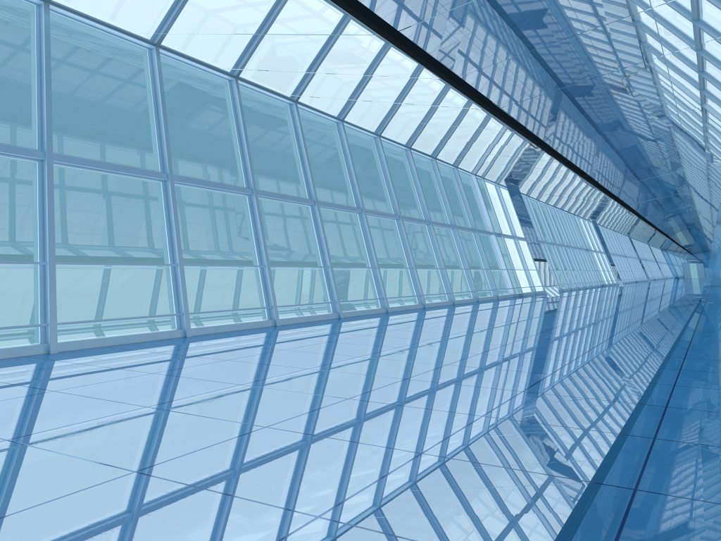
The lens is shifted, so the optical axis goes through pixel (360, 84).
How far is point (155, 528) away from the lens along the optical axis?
215cm

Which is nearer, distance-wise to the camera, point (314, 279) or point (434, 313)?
point (434, 313)

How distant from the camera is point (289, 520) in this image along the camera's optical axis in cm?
223

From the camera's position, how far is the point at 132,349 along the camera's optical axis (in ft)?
22.3

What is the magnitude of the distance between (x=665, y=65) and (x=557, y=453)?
7867mm

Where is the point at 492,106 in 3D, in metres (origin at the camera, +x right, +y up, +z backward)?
(2.35, -0.38, -10.60)

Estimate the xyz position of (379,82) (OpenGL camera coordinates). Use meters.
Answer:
(0.32, 0.03, -9.73)

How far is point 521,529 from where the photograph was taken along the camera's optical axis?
7.14ft

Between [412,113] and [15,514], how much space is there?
397 inches

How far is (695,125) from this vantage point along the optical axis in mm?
13668

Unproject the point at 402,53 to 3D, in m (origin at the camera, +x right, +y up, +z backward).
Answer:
(0.54, 0.41, -7.68)

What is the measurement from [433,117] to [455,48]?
4.57 meters

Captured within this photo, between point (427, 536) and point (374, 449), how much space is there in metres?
1.08

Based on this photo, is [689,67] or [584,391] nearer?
[584,391]

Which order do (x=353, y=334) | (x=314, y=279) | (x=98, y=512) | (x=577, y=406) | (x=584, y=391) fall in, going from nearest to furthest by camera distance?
(x=98, y=512) → (x=577, y=406) → (x=584, y=391) → (x=353, y=334) → (x=314, y=279)

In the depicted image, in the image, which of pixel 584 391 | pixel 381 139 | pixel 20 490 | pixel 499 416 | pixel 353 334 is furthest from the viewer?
pixel 381 139

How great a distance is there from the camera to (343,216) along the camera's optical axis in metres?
39.7

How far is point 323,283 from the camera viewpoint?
127 feet

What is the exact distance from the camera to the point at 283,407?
4048mm

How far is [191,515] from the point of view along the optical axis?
7.46 ft

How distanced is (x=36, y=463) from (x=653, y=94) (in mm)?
10787

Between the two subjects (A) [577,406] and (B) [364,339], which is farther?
(B) [364,339]

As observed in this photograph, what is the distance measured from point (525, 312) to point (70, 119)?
5280cm
